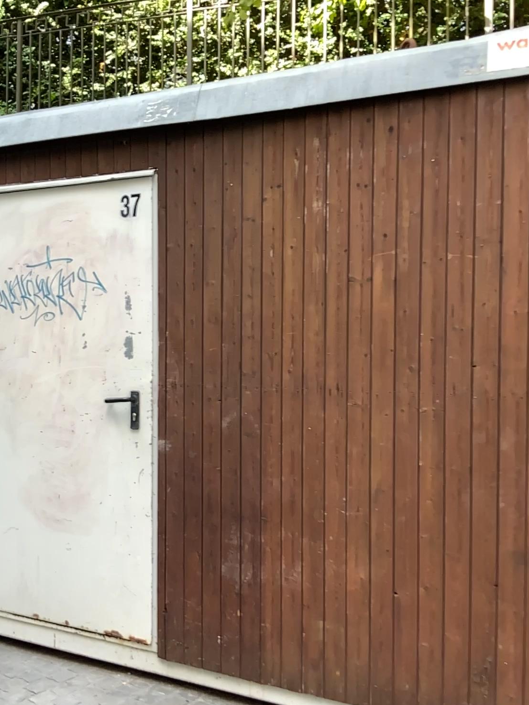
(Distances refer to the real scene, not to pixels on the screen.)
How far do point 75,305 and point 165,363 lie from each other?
1.74 feet

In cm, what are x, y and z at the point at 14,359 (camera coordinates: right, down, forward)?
(-116, 3, 351)

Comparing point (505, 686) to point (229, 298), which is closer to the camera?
point (505, 686)

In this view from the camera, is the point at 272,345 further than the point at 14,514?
No

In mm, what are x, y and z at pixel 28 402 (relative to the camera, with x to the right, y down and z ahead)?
(-1083, 231, 3474)

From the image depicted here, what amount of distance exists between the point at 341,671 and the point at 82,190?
223 centimetres

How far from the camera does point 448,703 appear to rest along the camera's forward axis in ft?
8.74

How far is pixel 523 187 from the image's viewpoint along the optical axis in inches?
99.2

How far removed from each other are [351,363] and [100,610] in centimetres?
160

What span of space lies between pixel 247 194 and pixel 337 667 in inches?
71.8

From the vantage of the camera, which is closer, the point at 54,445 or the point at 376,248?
the point at 376,248

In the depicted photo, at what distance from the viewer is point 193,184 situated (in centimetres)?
307

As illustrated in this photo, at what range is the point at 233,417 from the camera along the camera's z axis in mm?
3008

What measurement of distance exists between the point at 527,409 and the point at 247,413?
40.6 inches

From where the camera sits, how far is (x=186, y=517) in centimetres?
312

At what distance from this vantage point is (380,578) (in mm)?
2758

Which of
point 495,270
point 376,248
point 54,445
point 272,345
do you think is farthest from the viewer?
point 54,445

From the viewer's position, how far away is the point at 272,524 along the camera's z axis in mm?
2940

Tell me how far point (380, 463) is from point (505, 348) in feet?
1.95

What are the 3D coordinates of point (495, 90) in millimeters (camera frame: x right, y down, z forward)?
(762, -866, 2568)

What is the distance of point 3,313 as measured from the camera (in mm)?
3538

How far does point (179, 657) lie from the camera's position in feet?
10.4

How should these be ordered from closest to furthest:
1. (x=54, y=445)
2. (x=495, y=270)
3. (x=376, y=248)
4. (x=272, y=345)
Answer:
(x=495, y=270)
(x=376, y=248)
(x=272, y=345)
(x=54, y=445)
